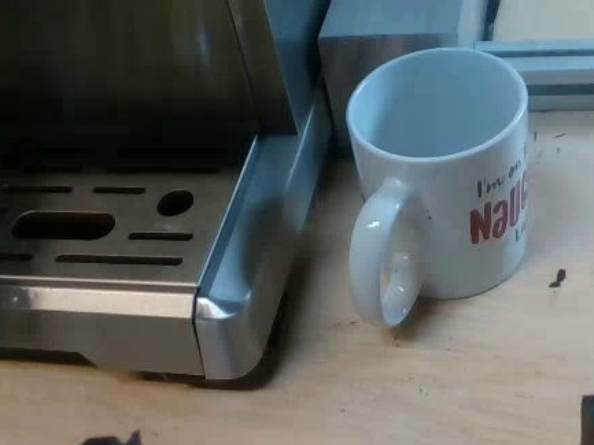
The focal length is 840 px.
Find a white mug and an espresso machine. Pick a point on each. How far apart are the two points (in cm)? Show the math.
White mug: pixel (438, 117), depth ≈ 42.3 cm
Espresso machine: pixel (111, 129), depth ≈ 46.9 cm
Offset in the image plane ≈ 17.7 cm
Depth offset = 46.9 - 42.3 = 4.6 cm
Distance = √(offset in the image plane² + depth offset²) = √(17.7² + 4.6²) = 18.3 cm
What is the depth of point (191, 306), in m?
0.38
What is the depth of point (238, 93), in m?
0.44
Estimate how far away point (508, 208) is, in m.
0.39
